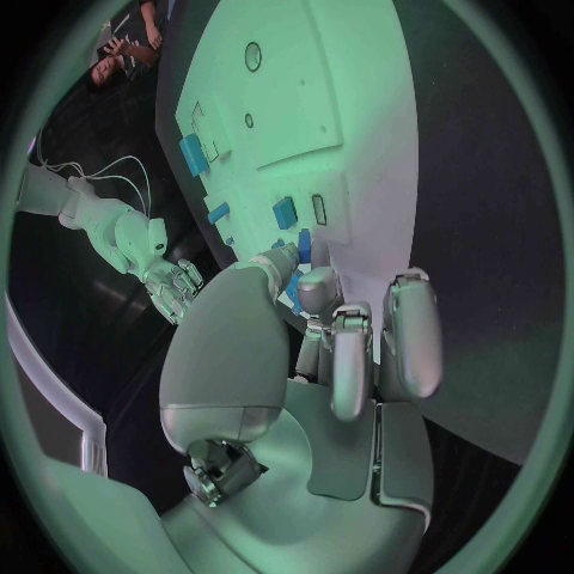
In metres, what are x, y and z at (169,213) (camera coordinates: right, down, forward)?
(-0.838, -0.415, 0.897)

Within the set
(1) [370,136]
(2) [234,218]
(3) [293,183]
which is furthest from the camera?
(2) [234,218]

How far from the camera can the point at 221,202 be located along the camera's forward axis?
26.0cm

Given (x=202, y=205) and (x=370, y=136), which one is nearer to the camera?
(x=370, y=136)

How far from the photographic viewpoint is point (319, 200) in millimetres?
129

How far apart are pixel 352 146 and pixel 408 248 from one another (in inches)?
2.86

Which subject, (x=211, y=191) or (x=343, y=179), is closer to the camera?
(x=343, y=179)

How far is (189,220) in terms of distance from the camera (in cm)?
102.6

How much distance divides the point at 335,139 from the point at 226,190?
0.199 m

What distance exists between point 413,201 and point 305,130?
0.086 m

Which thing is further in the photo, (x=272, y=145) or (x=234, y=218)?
(x=234, y=218)

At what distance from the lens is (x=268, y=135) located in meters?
0.122

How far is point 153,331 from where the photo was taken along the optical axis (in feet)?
3.358

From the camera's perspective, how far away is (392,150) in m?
0.074

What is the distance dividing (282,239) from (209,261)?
1.229 meters

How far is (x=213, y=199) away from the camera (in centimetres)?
27.9

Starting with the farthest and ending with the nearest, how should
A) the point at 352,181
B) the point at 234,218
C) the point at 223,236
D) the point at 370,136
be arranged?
the point at 223,236 > the point at 234,218 > the point at 352,181 > the point at 370,136

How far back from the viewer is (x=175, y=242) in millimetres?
1023

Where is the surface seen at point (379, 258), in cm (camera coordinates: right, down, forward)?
(7.8, -2.0, 12.7)

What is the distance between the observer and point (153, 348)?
3.170ft

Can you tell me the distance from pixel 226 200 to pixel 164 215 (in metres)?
1.021

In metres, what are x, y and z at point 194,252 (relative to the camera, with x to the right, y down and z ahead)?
(-0.771, -0.227, 1.165)

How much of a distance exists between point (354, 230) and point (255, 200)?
0.140 m
